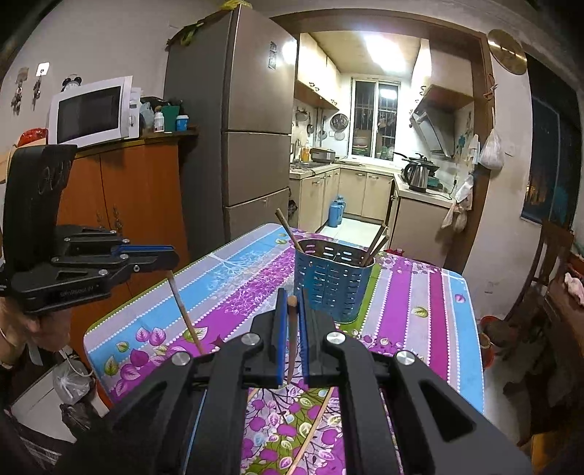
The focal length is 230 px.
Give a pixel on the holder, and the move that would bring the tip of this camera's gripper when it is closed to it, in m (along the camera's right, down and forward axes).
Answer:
[333,280], offset (0.071, 0.033, 0.270)

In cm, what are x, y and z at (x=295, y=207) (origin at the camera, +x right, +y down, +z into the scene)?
(1.4, -29.6, 191.4)

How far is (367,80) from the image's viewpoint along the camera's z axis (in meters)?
2.732

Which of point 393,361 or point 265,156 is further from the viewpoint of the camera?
point 265,156

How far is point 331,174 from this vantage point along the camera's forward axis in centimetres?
263.6

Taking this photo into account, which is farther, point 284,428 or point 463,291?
point 463,291

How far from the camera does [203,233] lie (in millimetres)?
1144

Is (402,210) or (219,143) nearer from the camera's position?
(219,143)

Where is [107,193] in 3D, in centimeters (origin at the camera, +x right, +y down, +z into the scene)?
(-72.2, -19.0, 63.4)

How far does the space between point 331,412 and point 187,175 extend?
1180 mm

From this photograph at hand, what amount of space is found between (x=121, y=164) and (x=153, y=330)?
693 mm

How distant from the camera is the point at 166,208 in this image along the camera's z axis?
94.5cm

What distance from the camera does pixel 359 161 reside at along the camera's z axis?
3.263 m

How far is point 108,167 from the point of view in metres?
0.605

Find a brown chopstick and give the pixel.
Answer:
(291, 340)

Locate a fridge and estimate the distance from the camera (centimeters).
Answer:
(252,139), 100.6 centimeters

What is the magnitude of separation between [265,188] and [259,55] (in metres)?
0.746

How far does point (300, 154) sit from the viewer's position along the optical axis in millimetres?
2888

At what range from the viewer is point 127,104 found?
1.635 ft

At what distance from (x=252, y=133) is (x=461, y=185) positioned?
164.7 cm
